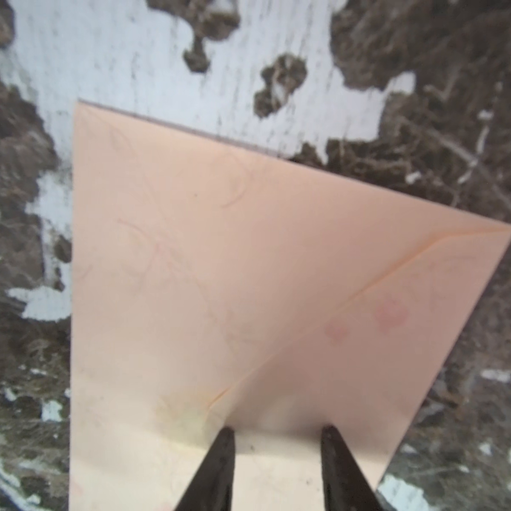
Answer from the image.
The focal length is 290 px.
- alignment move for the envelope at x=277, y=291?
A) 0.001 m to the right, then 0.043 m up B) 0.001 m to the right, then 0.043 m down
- A
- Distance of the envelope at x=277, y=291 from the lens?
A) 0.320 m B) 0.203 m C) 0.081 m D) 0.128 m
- C
